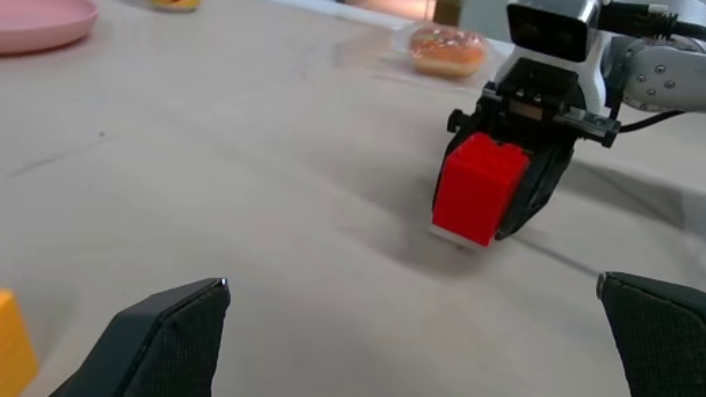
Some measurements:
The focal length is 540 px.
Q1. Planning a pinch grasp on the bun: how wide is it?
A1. 0.045 metres

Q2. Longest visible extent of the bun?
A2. 0.077 metres

